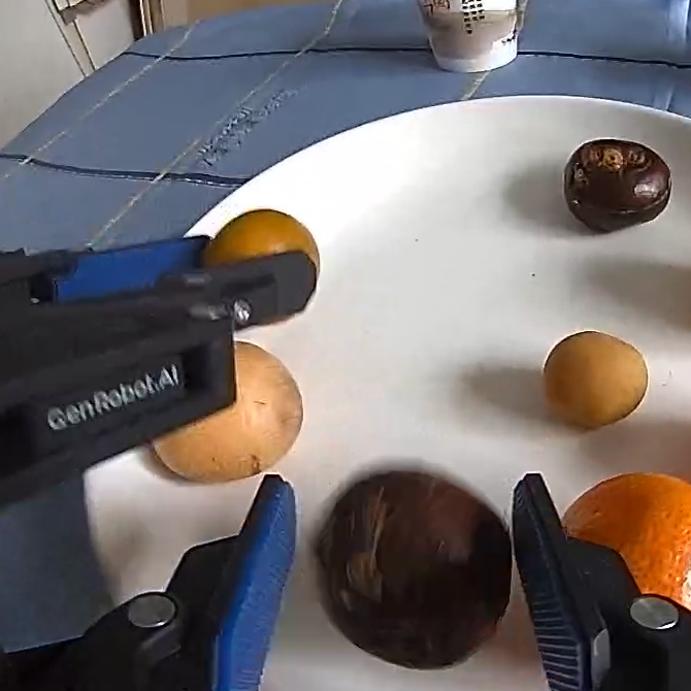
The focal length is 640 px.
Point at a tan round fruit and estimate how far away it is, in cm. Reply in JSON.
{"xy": [238, 440], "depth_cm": 17.2}
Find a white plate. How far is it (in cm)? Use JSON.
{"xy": [456, 259], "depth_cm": 23.8}
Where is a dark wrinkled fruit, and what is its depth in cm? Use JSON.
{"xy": [416, 557], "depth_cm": 10.1}
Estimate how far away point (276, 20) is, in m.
0.497
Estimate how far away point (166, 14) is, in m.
1.271
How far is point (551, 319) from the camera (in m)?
0.209
